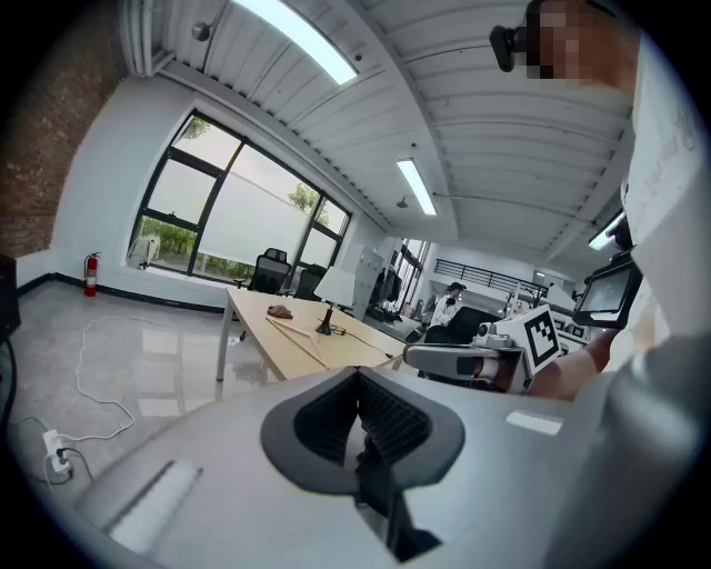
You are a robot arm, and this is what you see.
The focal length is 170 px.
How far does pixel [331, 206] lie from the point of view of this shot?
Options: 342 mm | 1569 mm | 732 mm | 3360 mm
3360 mm

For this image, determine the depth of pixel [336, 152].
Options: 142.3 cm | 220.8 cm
220.8 cm

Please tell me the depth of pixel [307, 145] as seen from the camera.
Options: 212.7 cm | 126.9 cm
212.7 cm

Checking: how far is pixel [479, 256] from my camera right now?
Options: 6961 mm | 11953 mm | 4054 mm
4054 mm

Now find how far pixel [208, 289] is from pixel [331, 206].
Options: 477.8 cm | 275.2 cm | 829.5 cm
275.2 cm

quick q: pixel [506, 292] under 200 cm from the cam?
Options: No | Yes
No

